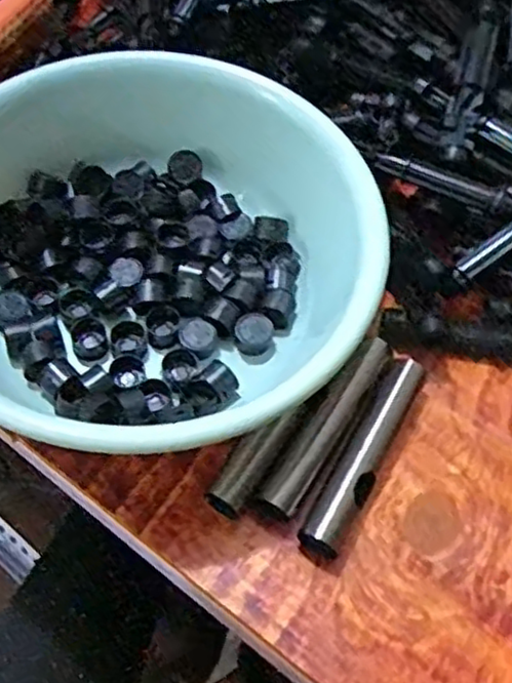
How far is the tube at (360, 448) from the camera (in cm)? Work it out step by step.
Edge pixels: (416, 361), (312, 554)
True span ~ 13.7 cm
Span in pixels = sqrt((416 - 312)**2 + (554 - 361)**2) = 219 px
Focal length ~ 730 px
Distance from the camera = focal length * true span / span in pixels = 730 * 13.7 / 219 = 45.7 cm
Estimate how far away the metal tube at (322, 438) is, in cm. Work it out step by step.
Edge pixels: (376, 337), (269, 511)
True span ~ 13.2 cm
Span in pixels = sqrt((376 - 269)**2 + (511 - 337)**2) = 204 px
Distance from the camera = focal length * true span / span in pixels = 730 * 13.2 / 204 = 47.2 cm
